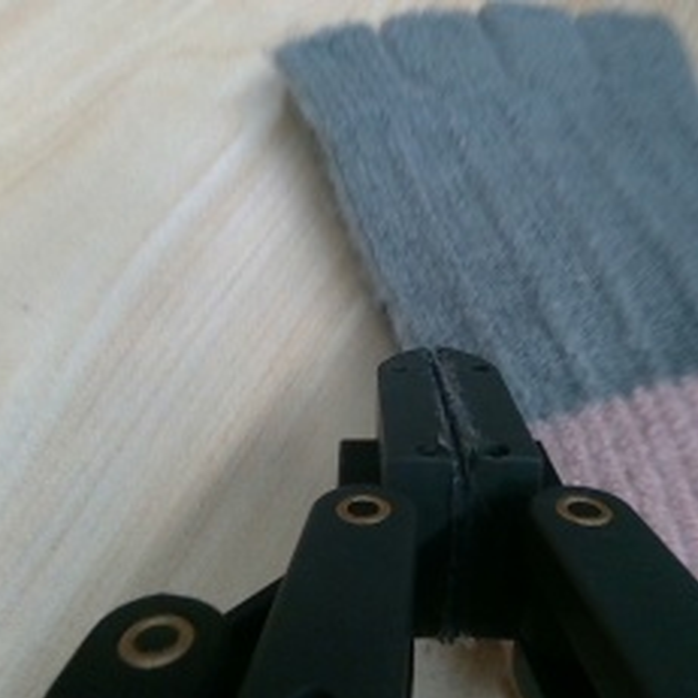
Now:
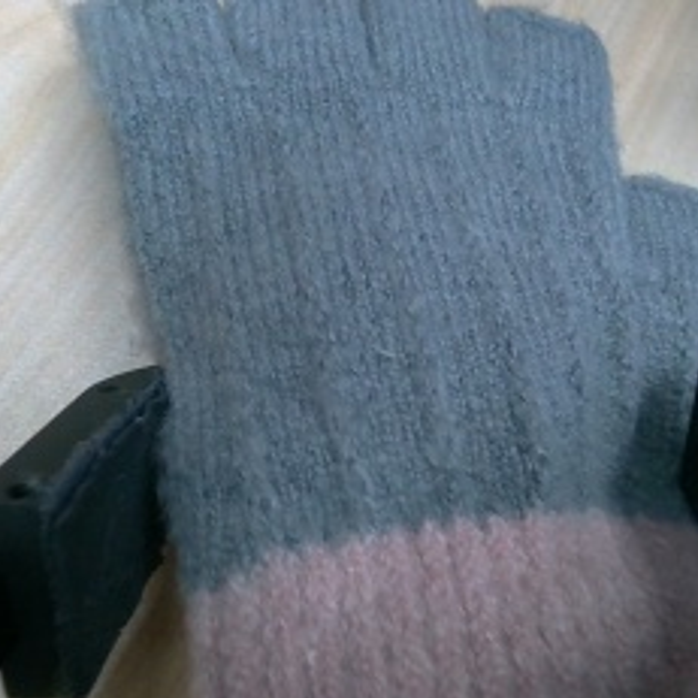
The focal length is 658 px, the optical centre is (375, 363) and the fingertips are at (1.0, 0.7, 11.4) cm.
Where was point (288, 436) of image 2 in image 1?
[524, 346]
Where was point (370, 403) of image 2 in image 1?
[576, 315]
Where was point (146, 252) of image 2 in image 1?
[372, 228]
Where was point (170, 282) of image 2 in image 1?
[395, 248]
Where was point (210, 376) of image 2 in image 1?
[446, 312]
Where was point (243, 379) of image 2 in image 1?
[478, 311]
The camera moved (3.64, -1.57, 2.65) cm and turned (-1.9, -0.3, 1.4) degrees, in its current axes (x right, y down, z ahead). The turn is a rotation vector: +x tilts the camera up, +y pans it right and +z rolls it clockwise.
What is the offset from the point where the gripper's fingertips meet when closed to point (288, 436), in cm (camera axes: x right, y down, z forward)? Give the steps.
In image 1: (524, 346)
Lens distortion: small
Without the rotation = (524, 346) rotated by (1.9, 0.3, -1.4) degrees = (527, 320)
Parallax in x = 527 - 288 = 239 px
Pixels from centre = 527 - 375 = 152 px
Depth = (focal length * move right - pixels from centre * move ahead) / parallax = (658 * 3.64 - 152 * 2.65) / 239 = (2395.12 - 402.8) / 239 = 1992.32 / 239 = 8.3 cm
Right of the camera = (x - centre x) * depth / focal length = (288 - 375) * 8.3 / 658 = -1.1 cm
Down from the camera = (y - centre y) * depth / focal length = (436 - 363) * 8.3 / 658 = 0.9 cm
Offset = (right, down, depth) - fingertips = (-1.1, 0.9, 8.3) - (1.0, 0.7, 11.4) = (-2.1, 0.2, -3.1) cm
Between the fingers? maybe
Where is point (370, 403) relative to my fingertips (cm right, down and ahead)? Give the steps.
In image 1: (576, 315)
Lens distortion: small
Without the rotation = (576, 315) rotated by (1.9, 0.3, -1.4) degrees = (579, 288)
Parallax in x = 579 - 370 = 209 px
Pixels from centre = 579 - 375 = 204 px
Depth = (focal length * move right - pixels from centre * move ahead) / parallax = (658 * 3.64 - 204 * 2.65) / 209 = (2395.12 - 540.6) / 209 = 1854.52 / 209 = 8.9 cm
Right of the camera = (x - centre x) * depth / focal length = (370 - 375) * 8.9 / 658 = -0.1 cm
Down from the camera = (y - centre y) * depth / focal length = (403 - 363) * 8.9 / 658 = 0.5 cm
Offset = (right, down, depth) - fingertips = (-0.1, 0.5, 8.9) - (1.0, 0.7, 11.4) = (-1.1, -0.2, -2.5) cm
Between the fingers? yes
